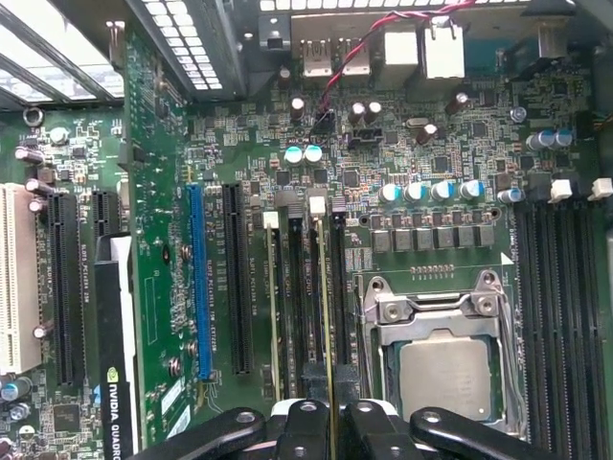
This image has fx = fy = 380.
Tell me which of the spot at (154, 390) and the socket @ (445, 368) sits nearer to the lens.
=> the spot at (154, 390)
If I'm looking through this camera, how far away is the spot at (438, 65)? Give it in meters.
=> approx. 0.161 meters
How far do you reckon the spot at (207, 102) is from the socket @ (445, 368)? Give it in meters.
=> approx. 0.174 meters
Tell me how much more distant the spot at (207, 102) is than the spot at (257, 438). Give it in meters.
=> approx. 0.088 meters
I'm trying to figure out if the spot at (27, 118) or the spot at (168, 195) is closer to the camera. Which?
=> the spot at (168, 195)
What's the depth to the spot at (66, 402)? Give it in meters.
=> approx. 0.182 meters
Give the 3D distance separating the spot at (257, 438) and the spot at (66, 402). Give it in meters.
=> approx. 0.135 meters
